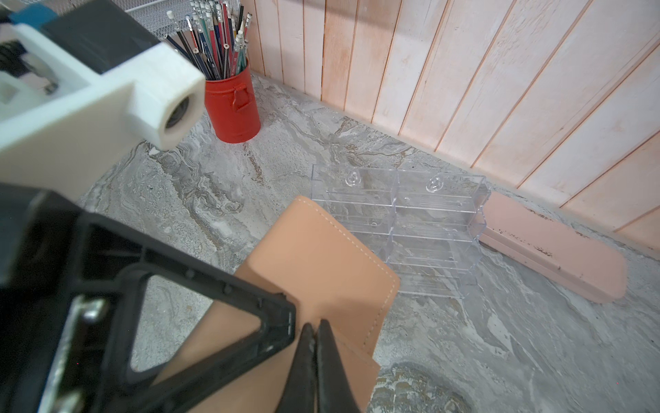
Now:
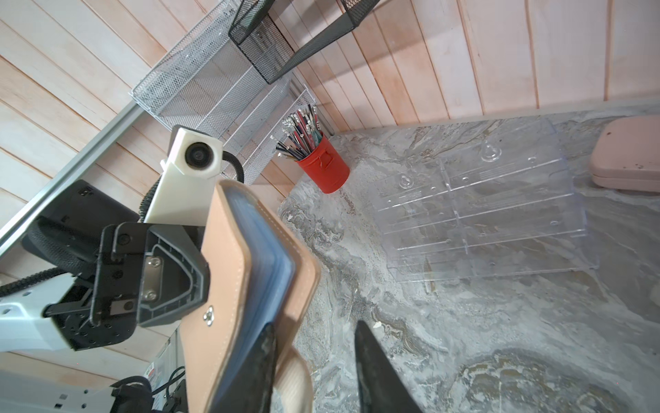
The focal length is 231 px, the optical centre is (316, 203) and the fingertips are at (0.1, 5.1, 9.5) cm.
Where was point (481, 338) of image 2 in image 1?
[383, 352]
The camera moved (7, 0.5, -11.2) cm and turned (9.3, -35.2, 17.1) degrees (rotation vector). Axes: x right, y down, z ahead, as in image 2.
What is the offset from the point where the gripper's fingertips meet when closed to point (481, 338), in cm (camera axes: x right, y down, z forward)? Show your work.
Same point in image 1: (383, 352)
Lens distortion: small
With the camera's turn undone = (383, 352) rotated by (-9.3, 35.2, -17.1) degrees = (763, 472)
Parallax in x = 763 − 481 = 282 px
Pixels from centre = 763 − 316 = 447 px
Depth = (focal length × move right − pixels from centre × move ahead) / parallax = (231 × 7 − 447 × (-11.2)) / 282 = (1617 − (-5006.4)) / 282 = 6623.4 / 282 = 23.5 cm
Right of the camera ≈ 16.9 cm
Down from the camera ≈ 12.8 cm
From the fingertips = (right, down, depth) − fingertips = (16.9, 12.8, 23.5) − (0.1, 5.1, 9.5) = (16.8, 7.7, 14.0) cm
Between the fingers? no
